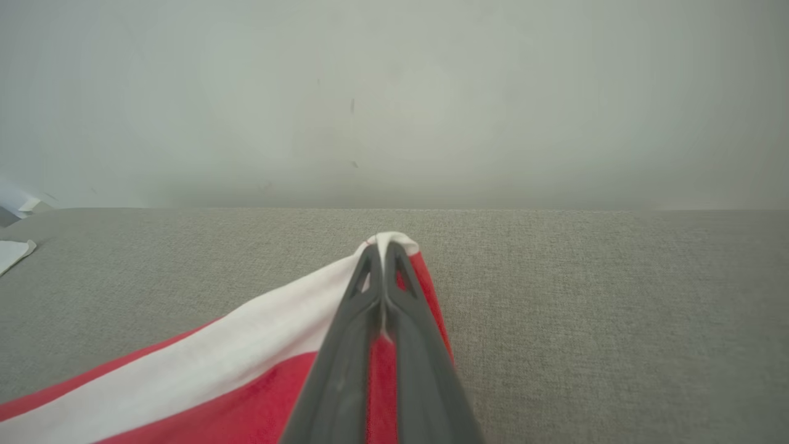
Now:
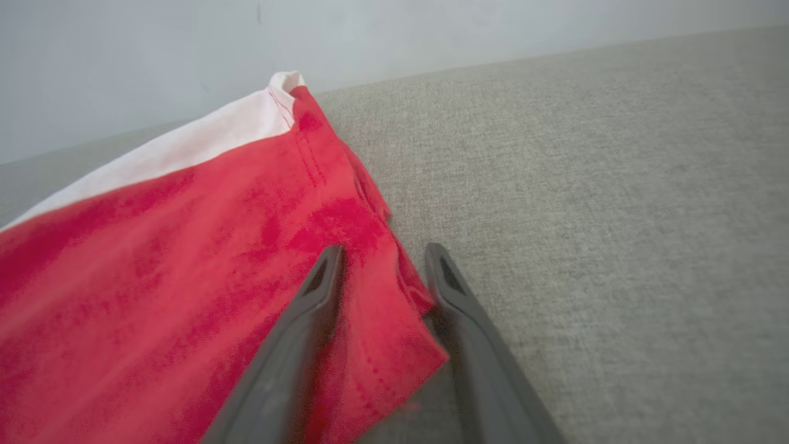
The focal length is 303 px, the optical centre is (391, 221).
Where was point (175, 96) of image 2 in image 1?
[257, 152]
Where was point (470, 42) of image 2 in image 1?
[543, 146]
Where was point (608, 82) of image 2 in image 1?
[687, 292]
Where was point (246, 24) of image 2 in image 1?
[333, 108]
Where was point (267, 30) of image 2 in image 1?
[351, 115]
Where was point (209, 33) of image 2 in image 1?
[298, 111]
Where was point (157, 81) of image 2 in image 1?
[244, 139]
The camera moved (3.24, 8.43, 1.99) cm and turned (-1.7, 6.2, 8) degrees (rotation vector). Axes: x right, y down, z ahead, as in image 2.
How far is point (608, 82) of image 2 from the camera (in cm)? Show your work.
Same point in image 1: (687, 292)
Lens distortion: too large to triangulate
Depth: about 15.2 cm
